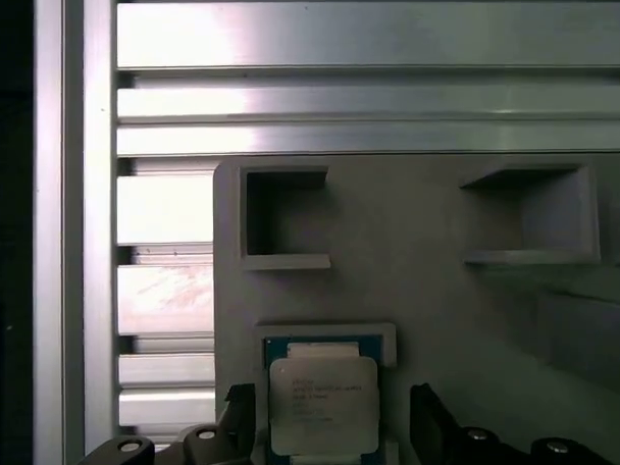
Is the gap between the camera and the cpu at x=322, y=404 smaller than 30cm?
yes
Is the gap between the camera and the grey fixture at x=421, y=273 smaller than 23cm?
yes
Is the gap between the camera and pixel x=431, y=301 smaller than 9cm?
no
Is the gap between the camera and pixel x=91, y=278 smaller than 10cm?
no
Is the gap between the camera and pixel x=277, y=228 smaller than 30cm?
yes
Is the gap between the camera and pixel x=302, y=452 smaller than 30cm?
yes
